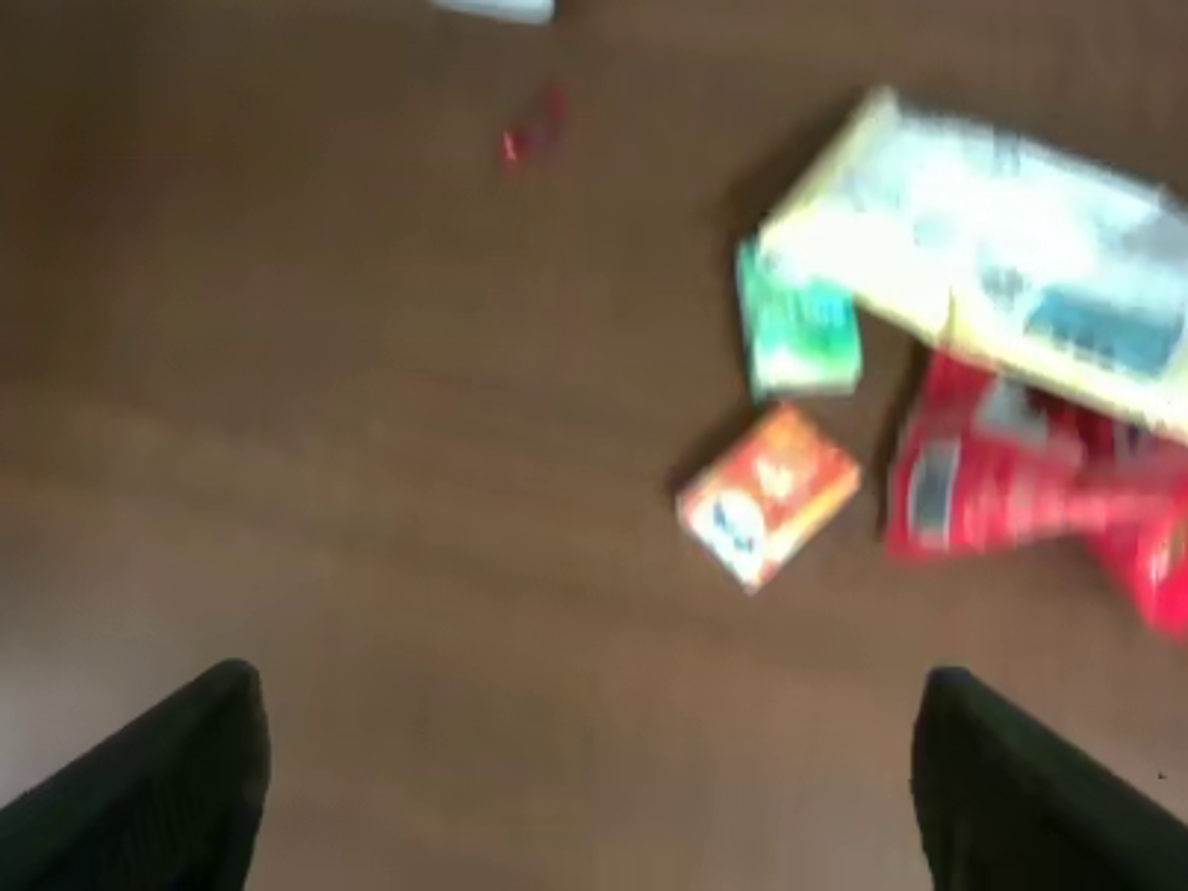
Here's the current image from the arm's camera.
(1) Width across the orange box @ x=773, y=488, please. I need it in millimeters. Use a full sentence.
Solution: The real-world width of the orange box @ x=773, y=488 is close to 53 mm.
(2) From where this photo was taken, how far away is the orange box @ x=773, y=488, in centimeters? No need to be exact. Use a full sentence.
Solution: Looking through the camera, the orange box @ x=773, y=488 is about 45 cm away.
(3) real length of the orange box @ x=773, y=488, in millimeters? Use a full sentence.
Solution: A ruler laid along the orange box @ x=773, y=488 would read about 76 mm.
